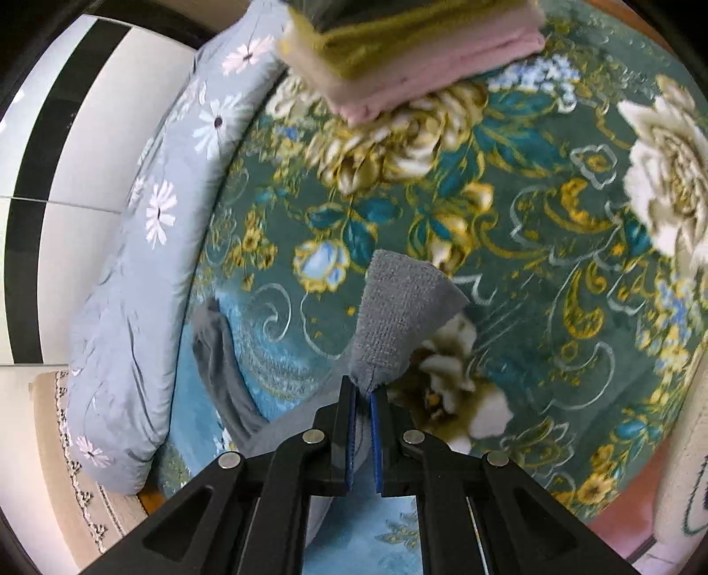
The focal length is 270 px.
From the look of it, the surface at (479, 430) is 0.221 m from the camera.
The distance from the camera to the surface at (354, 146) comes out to 0.299 m.
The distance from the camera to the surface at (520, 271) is 0.208 m.
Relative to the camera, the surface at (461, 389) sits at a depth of 0.234 m.
